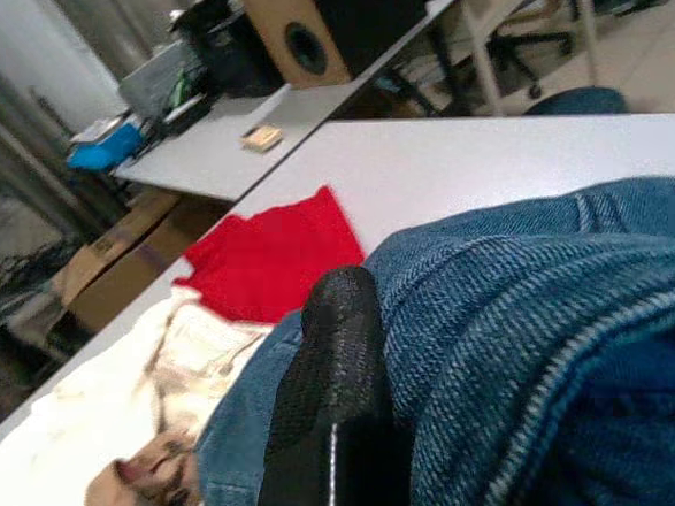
### How far into the scene is pixel <151, 384>, counting from the camera? (Unit: inches) Round it. Format: JSON
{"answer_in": 15}

### Now find how far pixel <151, 384> is from pixel <27, 491>. (Unit: inches) Round it. Format: JSON
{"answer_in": 6}

### How far into the scene is pixel <150, 389>, counting from the camera? (Unit: inches) Round it. Format: JSON
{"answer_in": 15}

### what depth is pixel <189, 405> at
(Unit: inches) Round it. Format: JSON
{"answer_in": 14}

### I'm trying to figure out if pixel <607, 225> or pixel <314, 294> is closer to the camera. Which? Format: JSON
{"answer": "pixel <314, 294>"}

### What's the length of the vector from pixel <150, 389> to pixel <607, 225>? (Unit: inches) Round it. Format: JSON
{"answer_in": 14}

